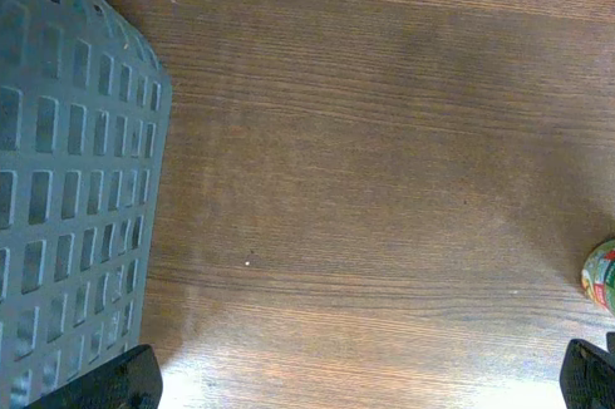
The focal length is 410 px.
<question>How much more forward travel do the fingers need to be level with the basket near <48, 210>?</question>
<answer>12.9 cm</answer>
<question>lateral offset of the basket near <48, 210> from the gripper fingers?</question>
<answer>Left 17.2 cm</answer>
